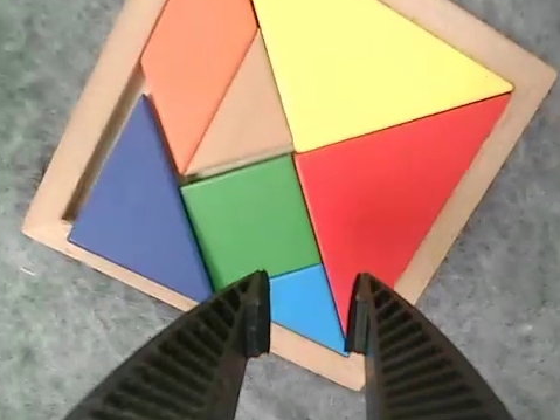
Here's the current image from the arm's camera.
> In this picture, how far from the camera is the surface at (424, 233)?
0.168 metres
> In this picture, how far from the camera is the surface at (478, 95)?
0.158 metres
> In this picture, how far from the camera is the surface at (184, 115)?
0.159 metres
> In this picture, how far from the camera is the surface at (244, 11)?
0.152 metres
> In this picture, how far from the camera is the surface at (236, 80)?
0.156 metres
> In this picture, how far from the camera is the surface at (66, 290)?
0.178 metres
